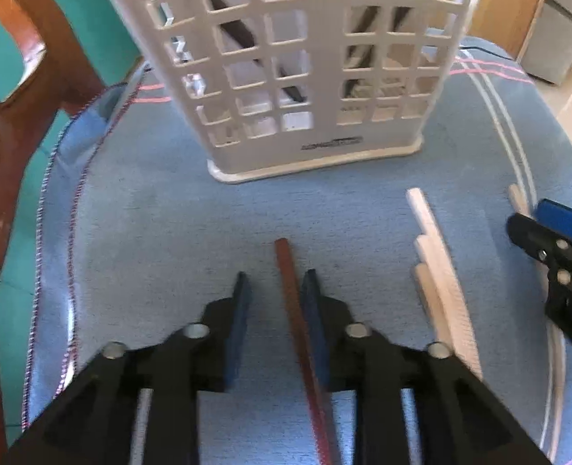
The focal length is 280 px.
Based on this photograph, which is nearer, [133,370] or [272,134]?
[133,370]

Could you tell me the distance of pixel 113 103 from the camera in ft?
0.58

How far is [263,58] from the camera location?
0.09 m

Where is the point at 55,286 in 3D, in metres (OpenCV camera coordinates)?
(-0.146, 0.038, 0.128)

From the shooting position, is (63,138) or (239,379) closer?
(239,379)

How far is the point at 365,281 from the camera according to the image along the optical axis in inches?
5.03

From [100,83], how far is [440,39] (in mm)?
240

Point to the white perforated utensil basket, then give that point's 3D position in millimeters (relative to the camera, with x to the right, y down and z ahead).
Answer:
(309,58), at (9, -64, 87)

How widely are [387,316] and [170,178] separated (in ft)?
0.47

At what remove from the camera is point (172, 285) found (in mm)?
131

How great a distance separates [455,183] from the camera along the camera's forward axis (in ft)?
0.46

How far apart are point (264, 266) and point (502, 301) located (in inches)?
5.23

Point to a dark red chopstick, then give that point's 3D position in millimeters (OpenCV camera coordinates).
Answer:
(286, 273), at (0, 20, 131)

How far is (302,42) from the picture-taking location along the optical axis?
0.08 meters

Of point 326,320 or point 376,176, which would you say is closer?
point 326,320

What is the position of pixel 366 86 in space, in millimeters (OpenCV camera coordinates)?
(36, -63, 105)

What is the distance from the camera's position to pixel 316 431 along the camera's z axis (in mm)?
103

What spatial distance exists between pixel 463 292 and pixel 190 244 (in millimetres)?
146

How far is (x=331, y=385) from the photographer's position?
0.231 feet
